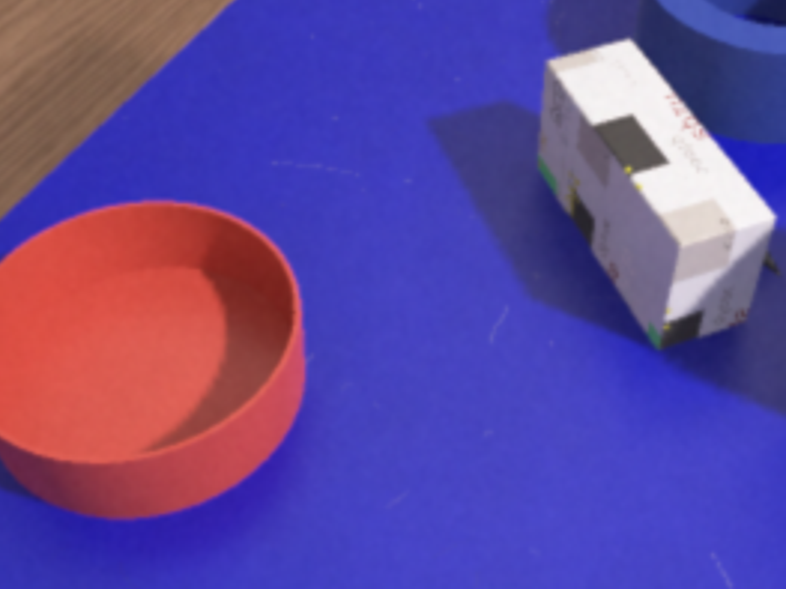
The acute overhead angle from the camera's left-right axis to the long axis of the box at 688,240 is 70 degrees.
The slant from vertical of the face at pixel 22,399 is 90 degrees.
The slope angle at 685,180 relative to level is 0 degrees.
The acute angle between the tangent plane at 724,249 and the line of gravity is 1 degree.
